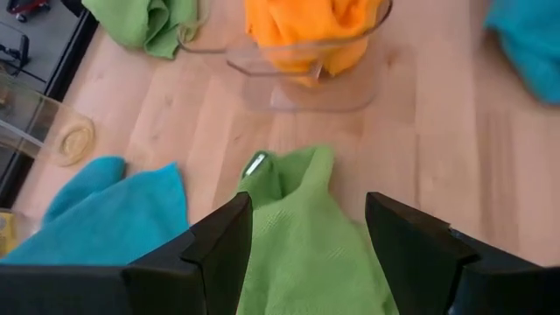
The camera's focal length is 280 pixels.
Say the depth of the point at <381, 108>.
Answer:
27.4cm
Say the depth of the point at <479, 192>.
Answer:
22.3cm
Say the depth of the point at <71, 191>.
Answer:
29.9cm
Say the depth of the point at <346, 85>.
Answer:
29.5cm
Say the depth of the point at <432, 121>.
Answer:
25.5cm
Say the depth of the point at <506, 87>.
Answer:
24.7cm
